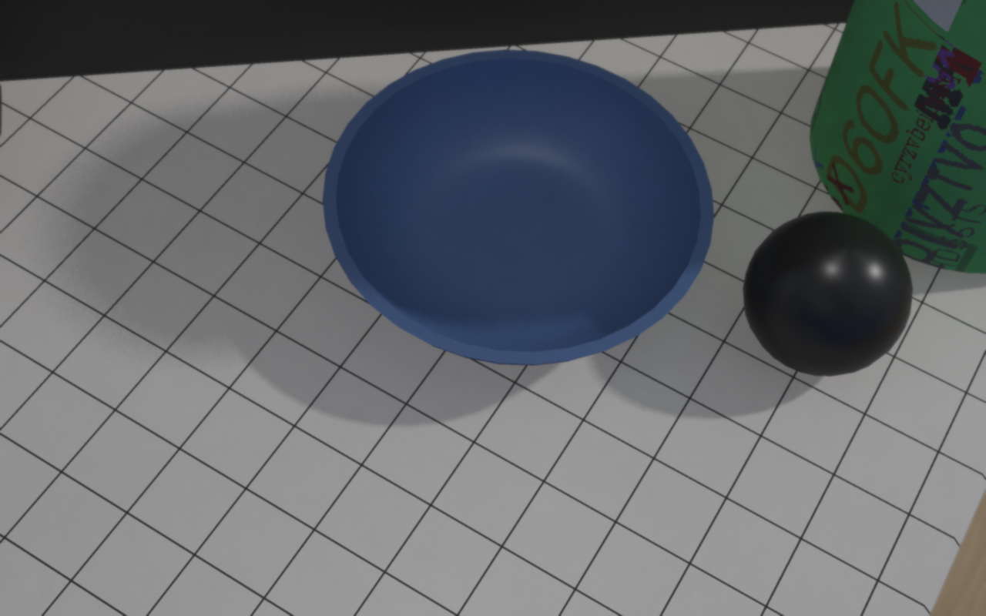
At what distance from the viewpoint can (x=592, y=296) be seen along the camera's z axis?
0.31 meters

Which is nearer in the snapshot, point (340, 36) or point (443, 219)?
point (443, 219)

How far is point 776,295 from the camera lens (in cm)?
28.7

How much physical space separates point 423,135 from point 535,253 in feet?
0.13

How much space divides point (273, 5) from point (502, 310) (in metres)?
0.10

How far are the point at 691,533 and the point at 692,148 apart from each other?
9.0 centimetres

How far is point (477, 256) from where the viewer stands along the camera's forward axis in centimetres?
31.7

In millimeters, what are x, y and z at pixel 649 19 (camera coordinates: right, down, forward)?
(41, -76, 357)

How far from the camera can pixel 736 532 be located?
0.942 ft

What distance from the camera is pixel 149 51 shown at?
34.3 centimetres

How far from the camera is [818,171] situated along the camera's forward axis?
1.088ft

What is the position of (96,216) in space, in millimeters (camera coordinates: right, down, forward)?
(-95, -22, 324)

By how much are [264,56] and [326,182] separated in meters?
0.06

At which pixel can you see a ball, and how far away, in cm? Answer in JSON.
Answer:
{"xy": [827, 293], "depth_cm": 28.1}

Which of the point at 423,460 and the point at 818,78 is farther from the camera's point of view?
the point at 818,78

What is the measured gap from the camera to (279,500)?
286 mm

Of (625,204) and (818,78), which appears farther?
(818,78)

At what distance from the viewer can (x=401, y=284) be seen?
12.11 inches
